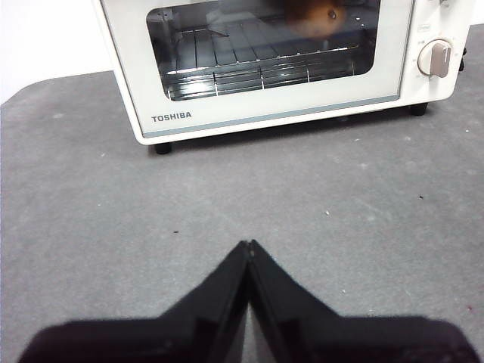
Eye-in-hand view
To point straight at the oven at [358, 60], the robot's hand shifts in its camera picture up.
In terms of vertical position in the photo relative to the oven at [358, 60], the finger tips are further down.
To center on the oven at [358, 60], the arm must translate right.
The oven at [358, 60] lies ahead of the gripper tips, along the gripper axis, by 280 millimetres.
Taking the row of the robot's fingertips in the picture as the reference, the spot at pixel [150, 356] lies below it.
